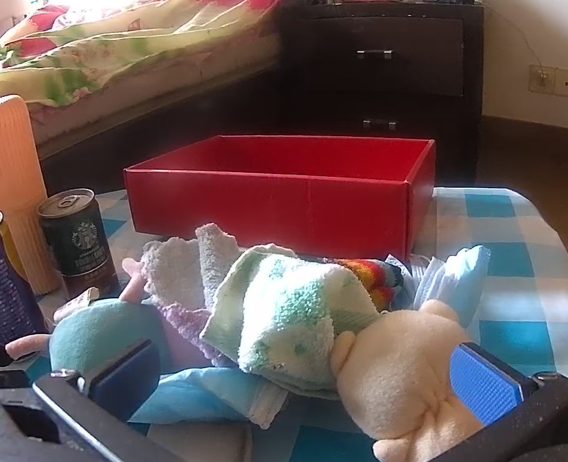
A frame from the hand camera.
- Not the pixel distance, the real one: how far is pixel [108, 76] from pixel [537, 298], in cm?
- Straight line: 67.7 centimetres.
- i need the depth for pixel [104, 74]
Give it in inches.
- 26.0 inches from the camera.
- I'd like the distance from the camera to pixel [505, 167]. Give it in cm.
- 118.6 centimetres or so.
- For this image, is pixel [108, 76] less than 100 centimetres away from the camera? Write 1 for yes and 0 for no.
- 1
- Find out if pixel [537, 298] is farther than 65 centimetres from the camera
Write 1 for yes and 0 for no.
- 0
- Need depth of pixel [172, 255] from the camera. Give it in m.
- 0.268 metres or so.
